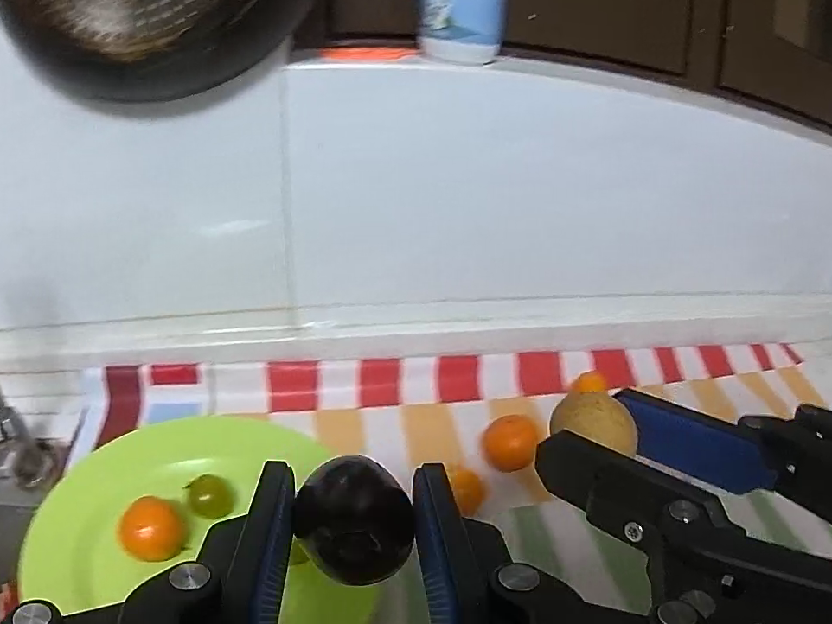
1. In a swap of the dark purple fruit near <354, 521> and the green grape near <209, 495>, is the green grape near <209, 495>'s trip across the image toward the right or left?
Right
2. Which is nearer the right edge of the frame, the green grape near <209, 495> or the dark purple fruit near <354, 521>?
The dark purple fruit
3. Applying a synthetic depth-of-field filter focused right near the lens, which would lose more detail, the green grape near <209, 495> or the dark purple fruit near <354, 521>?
The green grape
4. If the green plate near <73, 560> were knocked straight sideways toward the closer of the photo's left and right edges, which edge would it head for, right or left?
Left
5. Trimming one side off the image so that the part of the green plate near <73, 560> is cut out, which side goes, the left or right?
Left
